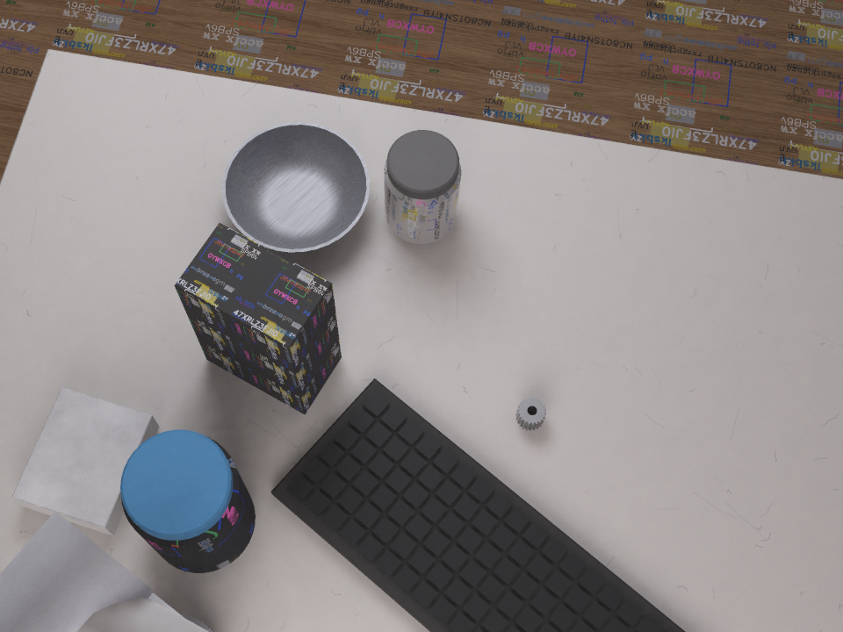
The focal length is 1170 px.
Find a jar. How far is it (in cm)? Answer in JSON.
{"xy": [421, 186], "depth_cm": 97.5}
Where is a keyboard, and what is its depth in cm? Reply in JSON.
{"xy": [450, 531], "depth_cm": 95.0}
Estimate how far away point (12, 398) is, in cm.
100.3
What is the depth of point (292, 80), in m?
1.88
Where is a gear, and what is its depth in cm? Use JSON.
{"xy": [533, 409], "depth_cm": 99.6}
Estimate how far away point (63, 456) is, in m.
0.95
